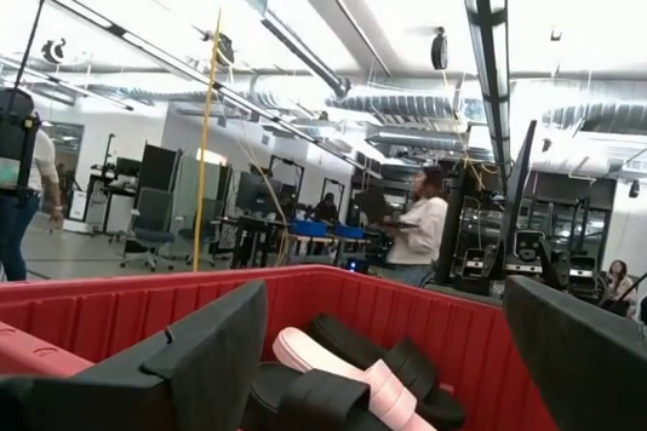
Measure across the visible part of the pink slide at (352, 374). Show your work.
Physical size ≈ 19.3 cm
Opposite edges: (281, 331), (413, 411)
Size in the image = sqrt((413 - 281)^2 + (411 - 331)^2) = 154 px
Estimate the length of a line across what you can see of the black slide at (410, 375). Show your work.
Physical size ≈ 25.3 cm
Opposite edges: (325, 313), (464, 414)
Size in the image = sqrt((464 - 325)^2 + (414 - 313)^2) = 172 px
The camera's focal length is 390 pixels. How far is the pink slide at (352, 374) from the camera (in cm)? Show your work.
Distance from the camera = focal length * physical size / size in the image = 390 * 19.3 / 154 = 48.9 cm
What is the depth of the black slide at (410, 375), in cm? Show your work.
Distance from the camera = focal length * physical size / size in the image = 390 * 25.3 / 172 = 57.4 cm
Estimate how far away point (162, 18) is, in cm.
361.4
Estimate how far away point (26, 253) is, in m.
4.360
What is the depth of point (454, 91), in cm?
464.3
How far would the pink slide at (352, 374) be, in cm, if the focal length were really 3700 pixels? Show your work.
Distance from the camera = focal length * physical size / size in the image = 3700 * 19.3 / 154 = 463.7 cm
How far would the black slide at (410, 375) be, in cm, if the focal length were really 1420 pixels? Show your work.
Distance from the camera = focal length * physical size / size in the image = 1420 * 25.3 / 172 = 208.9 cm
